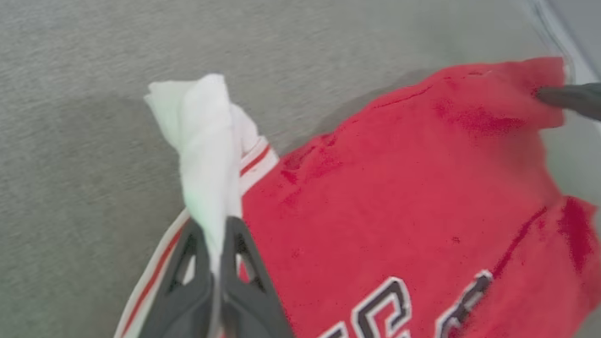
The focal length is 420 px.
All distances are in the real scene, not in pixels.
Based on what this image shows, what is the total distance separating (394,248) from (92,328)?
7.17 inches

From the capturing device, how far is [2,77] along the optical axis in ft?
0.614

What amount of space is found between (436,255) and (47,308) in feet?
0.771

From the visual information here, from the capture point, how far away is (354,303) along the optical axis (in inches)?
9.62

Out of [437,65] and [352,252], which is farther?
[437,65]

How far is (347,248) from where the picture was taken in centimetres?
25.6

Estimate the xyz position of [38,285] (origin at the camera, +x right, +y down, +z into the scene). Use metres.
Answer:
(-0.111, 0.050, 0.161)

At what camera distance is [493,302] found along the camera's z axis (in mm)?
304

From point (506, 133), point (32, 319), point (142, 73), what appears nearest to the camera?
point (32, 319)

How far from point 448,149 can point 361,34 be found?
118 millimetres

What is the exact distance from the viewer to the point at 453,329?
0.275 metres

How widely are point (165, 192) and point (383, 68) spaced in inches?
8.77

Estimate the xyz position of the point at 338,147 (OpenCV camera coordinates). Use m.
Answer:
(0.025, -0.015, 0.282)

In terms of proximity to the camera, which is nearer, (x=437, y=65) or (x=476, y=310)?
(x=476, y=310)

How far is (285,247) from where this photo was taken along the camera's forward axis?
9.11 inches

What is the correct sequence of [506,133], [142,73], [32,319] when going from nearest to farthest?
[32,319] → [142,73] → [506,133]

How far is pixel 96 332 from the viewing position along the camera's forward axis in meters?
0.167

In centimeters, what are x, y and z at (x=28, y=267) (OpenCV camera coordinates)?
(-11.6, 4.3, 16.1)

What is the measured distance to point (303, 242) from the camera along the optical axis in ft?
0.787

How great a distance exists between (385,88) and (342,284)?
0.171 m

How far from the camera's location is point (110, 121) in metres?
0.208

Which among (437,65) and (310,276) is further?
(437,65)

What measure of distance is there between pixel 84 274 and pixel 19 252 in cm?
3.0
